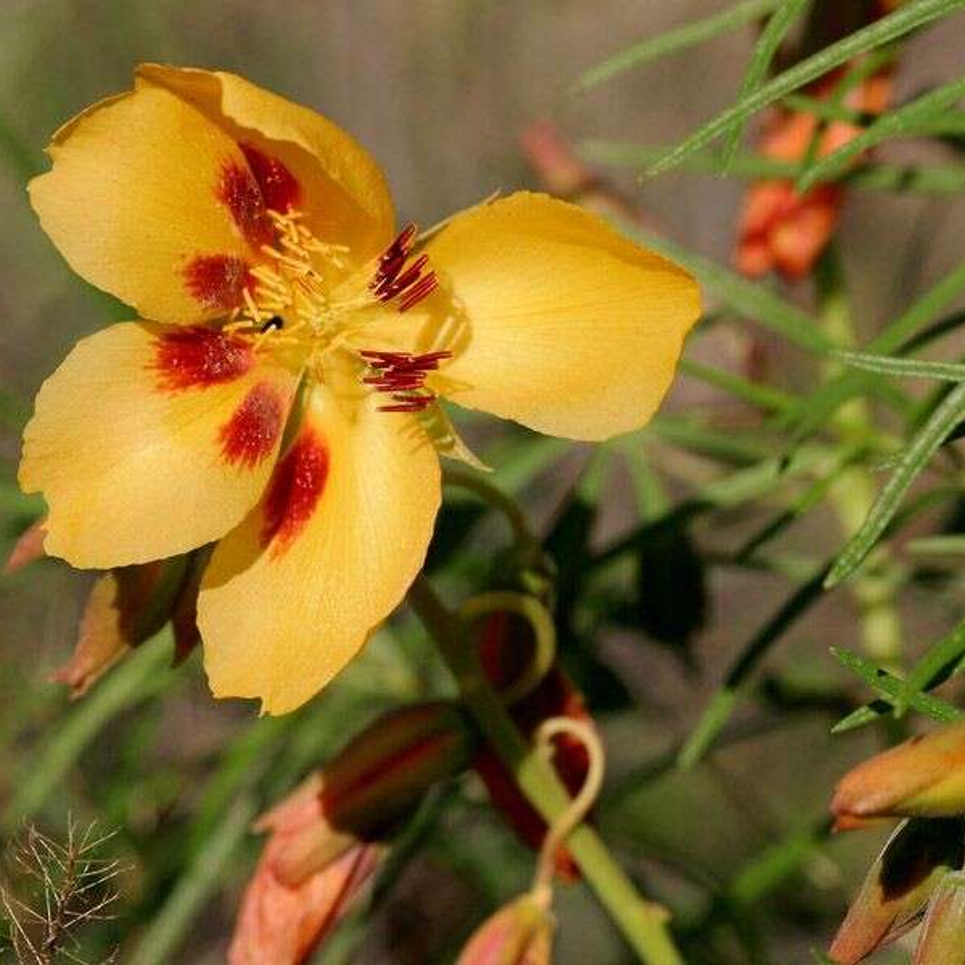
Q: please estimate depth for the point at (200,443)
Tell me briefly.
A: Approximately 150mm.
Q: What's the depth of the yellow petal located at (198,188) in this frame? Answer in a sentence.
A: I'd say 152mm.
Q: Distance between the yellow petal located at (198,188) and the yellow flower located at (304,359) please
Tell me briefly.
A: Close to 13mm.
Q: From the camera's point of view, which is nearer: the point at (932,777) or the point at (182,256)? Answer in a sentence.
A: That's the point at (932,777).
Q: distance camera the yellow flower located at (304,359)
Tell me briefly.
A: 160mm.
